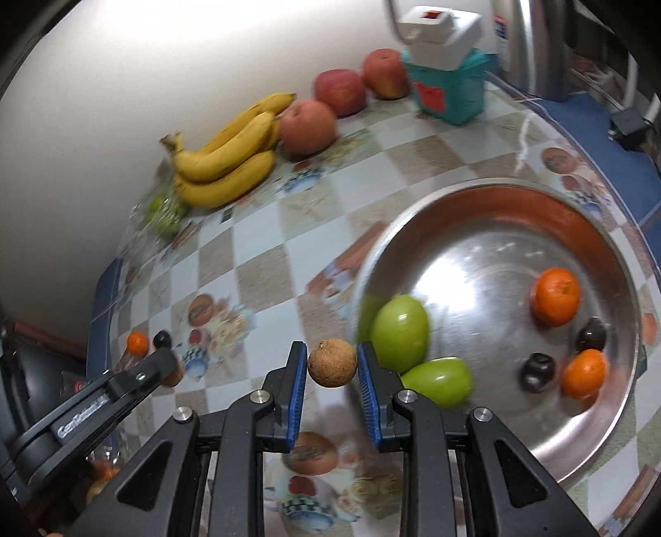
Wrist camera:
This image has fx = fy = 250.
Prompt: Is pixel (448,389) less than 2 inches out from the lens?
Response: nope

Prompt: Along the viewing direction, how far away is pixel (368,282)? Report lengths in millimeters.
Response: Roughly 169 millimeters.

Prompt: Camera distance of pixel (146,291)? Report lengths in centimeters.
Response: Looks like 34.3 centimeters.

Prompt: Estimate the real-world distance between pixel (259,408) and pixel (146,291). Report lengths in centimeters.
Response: Close to 39.3 centimeters.

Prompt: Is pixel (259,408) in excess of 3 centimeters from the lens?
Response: yep

